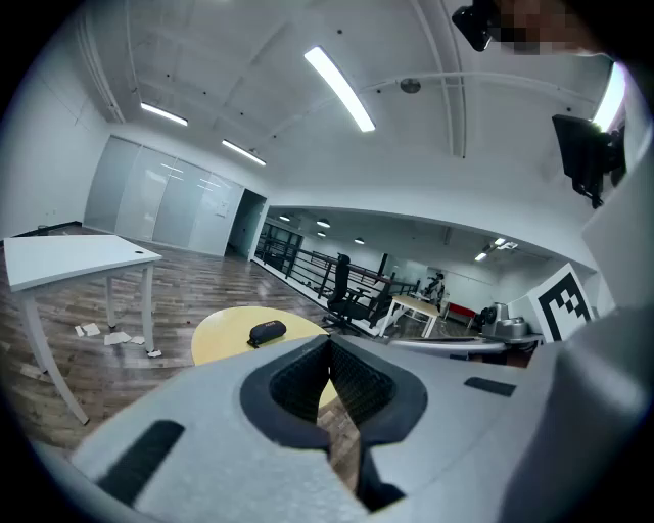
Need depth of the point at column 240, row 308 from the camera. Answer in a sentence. Looking through the camera, the point at column 240, row 308 is about 0.69 m away.
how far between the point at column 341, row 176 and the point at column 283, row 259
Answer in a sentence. A straight line from the point at column 341, row 176 to the point at column 283, row 259 would be 2.98 m long.
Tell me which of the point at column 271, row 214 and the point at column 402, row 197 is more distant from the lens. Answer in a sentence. Measured from the camera, the farther of the point at column 271, row 214 and the point at column 402, row 197 is the point at column 271, row 214.
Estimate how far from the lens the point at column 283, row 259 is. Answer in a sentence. Seen from the camera, the point at column 283, row 259 lies at a depth of 4.77 m.
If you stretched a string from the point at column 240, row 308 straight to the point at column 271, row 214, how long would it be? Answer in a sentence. The point at column 240, row 308 and the point at column 271, row 214 are 5.43 m apart.
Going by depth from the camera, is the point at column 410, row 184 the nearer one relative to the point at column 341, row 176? Yes.
